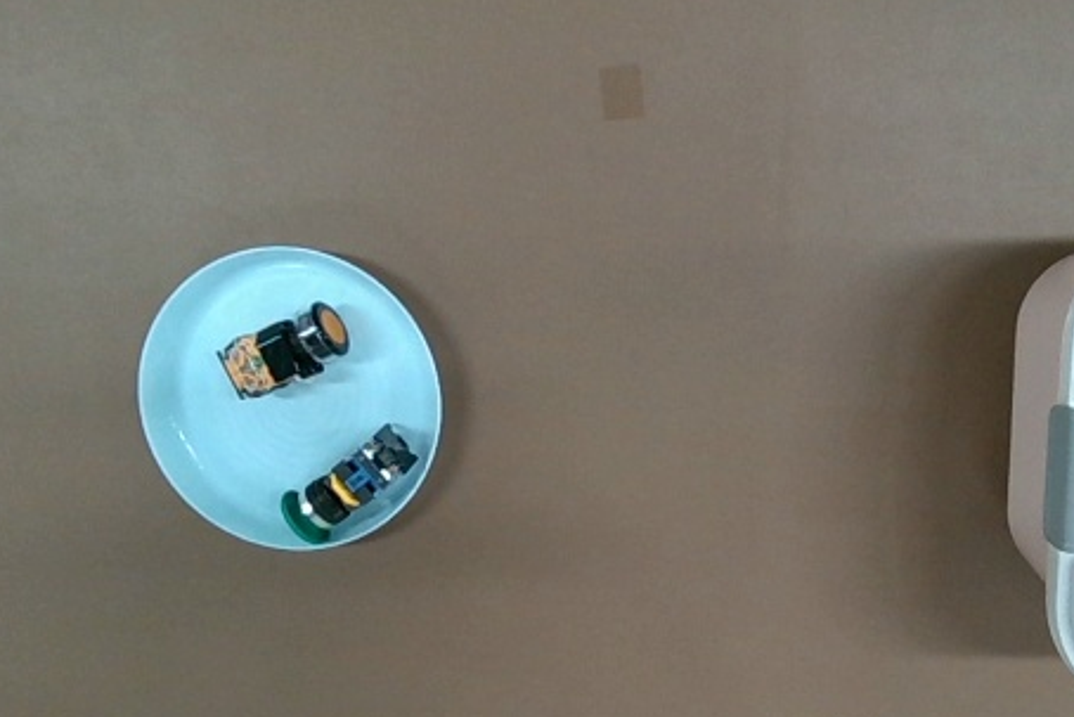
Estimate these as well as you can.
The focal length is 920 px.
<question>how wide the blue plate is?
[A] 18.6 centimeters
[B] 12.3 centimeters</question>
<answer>[A]</answer>
